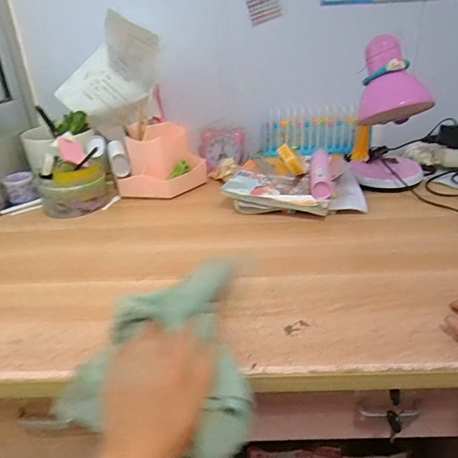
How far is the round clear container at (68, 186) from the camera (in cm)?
75.6
